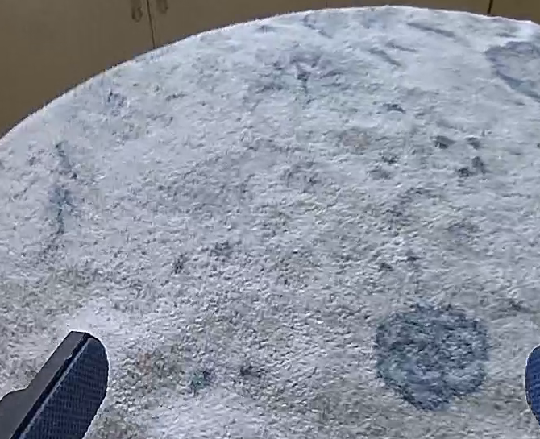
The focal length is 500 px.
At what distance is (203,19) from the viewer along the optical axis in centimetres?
99.2

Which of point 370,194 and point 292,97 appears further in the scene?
point 292,97

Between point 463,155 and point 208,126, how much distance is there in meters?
0.127

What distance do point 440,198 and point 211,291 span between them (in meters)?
0.104

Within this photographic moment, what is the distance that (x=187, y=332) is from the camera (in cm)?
17.1

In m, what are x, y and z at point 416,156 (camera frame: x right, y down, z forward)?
(0.068, -0.029, 0.234)

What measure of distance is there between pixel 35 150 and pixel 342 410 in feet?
0.646

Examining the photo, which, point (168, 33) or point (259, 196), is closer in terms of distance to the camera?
point (259, 196)

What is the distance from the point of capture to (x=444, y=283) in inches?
7.12

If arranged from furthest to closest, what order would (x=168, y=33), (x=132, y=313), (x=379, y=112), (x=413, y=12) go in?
(x=168, y=33), (x=413, y=12), (x=379, y=112), (x=132, y=313)

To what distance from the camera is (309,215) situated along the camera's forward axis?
0.686ft

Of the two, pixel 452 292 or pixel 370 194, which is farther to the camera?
pixel 370 194

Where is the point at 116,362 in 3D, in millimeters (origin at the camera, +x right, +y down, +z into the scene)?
(-51, 47, 163)

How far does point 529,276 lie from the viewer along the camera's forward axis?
0.180 m

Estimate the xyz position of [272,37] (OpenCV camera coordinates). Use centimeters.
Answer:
(0.1, -12.0, 32.8)

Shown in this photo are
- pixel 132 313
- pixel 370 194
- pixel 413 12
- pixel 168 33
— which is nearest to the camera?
pixel 132 313

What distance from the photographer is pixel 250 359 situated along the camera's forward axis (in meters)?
0.163

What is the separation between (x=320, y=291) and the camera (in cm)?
18.1

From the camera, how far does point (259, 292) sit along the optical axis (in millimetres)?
182

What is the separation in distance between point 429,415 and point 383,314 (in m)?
0.040

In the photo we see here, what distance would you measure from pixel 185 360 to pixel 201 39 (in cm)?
23.5

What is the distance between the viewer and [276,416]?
0.148 metres

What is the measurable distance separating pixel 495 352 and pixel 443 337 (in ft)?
0.061
